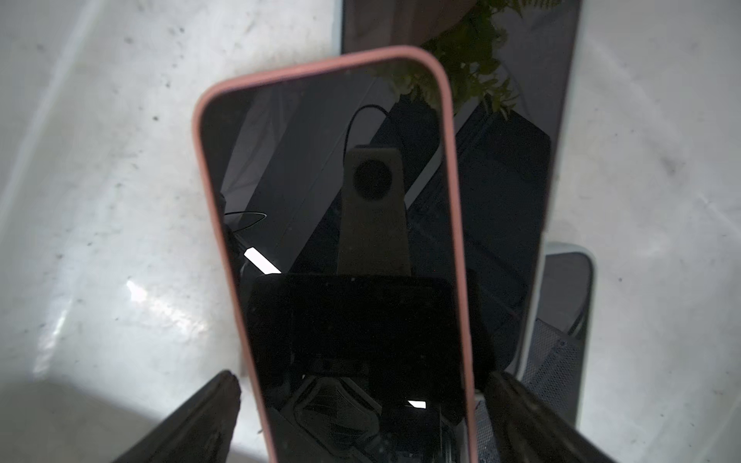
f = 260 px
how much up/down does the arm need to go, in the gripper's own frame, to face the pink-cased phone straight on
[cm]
Up 9.7cm
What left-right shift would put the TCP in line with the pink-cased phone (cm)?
Left 0.4cm
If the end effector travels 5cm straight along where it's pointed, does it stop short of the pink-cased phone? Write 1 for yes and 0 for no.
0
